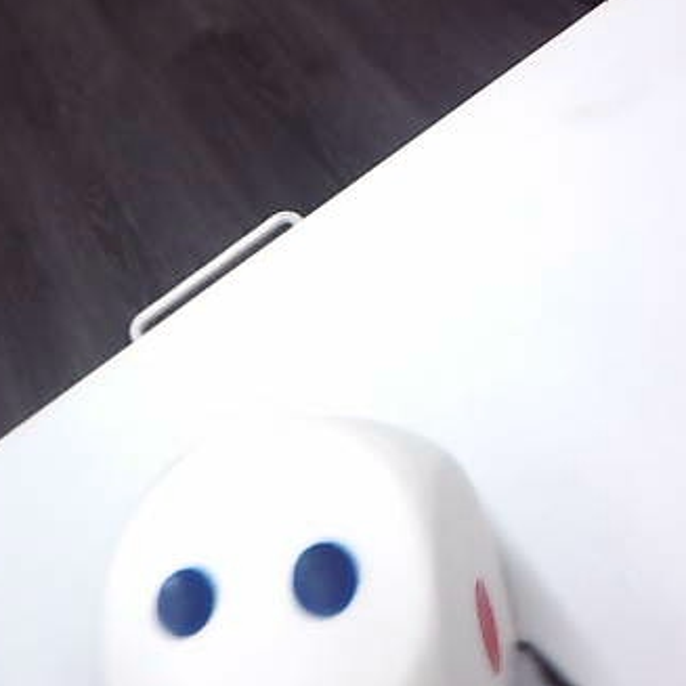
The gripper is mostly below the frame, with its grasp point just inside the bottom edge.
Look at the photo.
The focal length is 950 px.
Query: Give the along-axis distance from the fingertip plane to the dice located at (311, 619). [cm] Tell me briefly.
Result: Looks like 6.9 cm.
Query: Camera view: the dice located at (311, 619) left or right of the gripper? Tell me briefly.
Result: From what I can see, right.
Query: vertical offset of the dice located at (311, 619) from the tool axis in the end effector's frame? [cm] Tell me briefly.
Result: Move 8.0 cm down.
